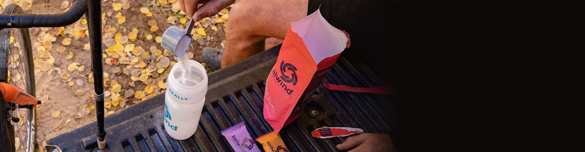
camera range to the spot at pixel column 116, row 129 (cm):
96.4
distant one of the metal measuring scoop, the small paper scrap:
small paper scrap
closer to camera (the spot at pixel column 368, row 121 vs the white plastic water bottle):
white plastic water bottle
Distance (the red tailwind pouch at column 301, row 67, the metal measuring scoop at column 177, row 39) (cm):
20.9
